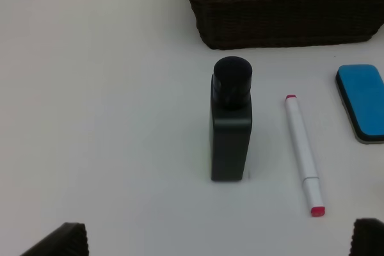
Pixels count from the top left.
### Can you tell me the distance from the gripper's fingers to the white marker near 304,154 in cm? Number only.
31.4

### Compared with the jaws, is the dark green pump bottle near 230,126 on the left or the right?
right

### Side of the blue eraser near 369,102 with respect to the end effector: left or right?
right

### What distance separates the blue eraser near 369,102 from the camera in cm? Number only.
46.1

### After a 10 centimetres push forward along its pointing axis, is the end effector still shy of the dark green pump bottle near 230,126?
Yes.

